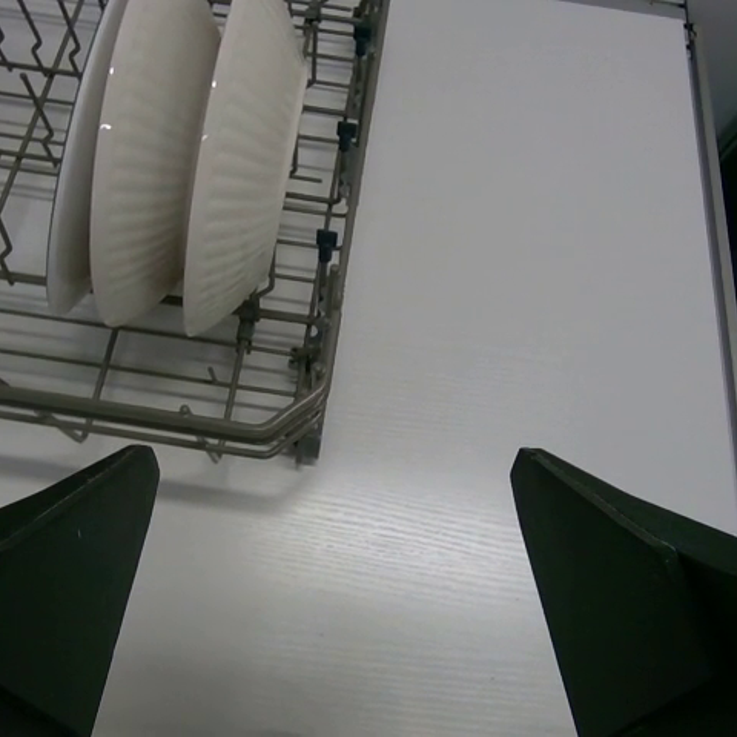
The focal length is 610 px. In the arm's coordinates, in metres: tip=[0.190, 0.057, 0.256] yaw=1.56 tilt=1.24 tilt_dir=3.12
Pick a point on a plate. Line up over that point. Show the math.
Plate: pixel (261, 76)
Where the gripper would land: (318, 562)
Offset right in the picture ≈ -0.028 m
Offset up in the picture ≈ 0.185 m
Picture right, in the arm's axes = (cos(yaw), sin(yaw)) = (cos(1.56), sin(1.56)) = (0.011, 1.000)
Picture up, in the arm's axes = (-sin(yaw), cos(yaw)) = (-1.000, 0.011)
Move = offset right * picture right + offset up * picture up = -0.028 * (0.011, 1.000) + 0.185 * (-1.000, 0.011) = (-0.185, -0.026) m
Goal = tip + move = (0.190, 0.057) + (-0.185, -0.026) = (0.005, 0.031) m
Distance to move = sqrt((-0.185)^2 + (-0.026)^2) = 0.187 m
Lined up before moving (within 0.02 m)? 0.187 >= 0.02, so no
